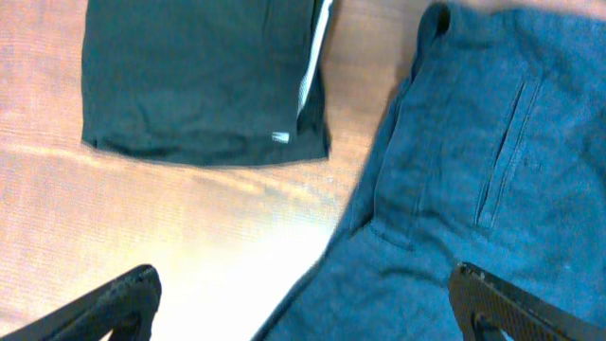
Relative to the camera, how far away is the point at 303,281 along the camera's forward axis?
307mm

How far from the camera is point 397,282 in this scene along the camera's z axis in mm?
293

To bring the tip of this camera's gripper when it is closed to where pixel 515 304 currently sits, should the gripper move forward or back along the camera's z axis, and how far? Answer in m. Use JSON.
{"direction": "back", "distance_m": 0.026}

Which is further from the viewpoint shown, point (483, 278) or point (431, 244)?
point (431, 244)

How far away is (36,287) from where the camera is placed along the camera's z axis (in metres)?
0.346

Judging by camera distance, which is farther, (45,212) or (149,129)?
(45,212)

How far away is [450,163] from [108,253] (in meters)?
0.372

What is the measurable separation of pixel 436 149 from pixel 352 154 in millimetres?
79

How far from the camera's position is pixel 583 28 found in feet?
0.900

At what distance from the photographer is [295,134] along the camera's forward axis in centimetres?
28.0

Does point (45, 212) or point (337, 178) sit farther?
point (45, 212)

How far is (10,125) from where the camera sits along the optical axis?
363mm

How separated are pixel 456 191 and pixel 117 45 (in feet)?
1.161

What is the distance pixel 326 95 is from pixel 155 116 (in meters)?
0.165

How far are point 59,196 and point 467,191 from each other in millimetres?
440

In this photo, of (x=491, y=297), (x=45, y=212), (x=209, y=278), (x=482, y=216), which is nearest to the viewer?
(x=491, y=297)

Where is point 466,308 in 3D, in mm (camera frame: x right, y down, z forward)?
(45, 38, 85)

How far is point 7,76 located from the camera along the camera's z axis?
367 mm

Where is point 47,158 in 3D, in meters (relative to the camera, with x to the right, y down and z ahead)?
(-0.300, -0.014, 0.354)

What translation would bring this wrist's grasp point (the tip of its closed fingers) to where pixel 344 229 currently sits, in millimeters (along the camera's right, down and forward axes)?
(39, 24, 208)

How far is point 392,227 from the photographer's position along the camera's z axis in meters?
0.294

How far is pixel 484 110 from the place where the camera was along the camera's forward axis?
289 mm

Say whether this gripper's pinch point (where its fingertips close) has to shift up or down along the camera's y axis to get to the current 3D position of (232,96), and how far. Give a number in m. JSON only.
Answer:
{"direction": "up", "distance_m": 0.102}

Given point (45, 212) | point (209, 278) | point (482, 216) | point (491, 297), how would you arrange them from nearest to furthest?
point (491, 297), point (482, 216), point (209, 278), point (45, 212)

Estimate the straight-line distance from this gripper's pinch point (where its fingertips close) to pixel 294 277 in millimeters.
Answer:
225

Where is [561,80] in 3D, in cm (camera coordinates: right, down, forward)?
(23.5, -8.3, 28.0)

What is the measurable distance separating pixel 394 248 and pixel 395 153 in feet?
0.299
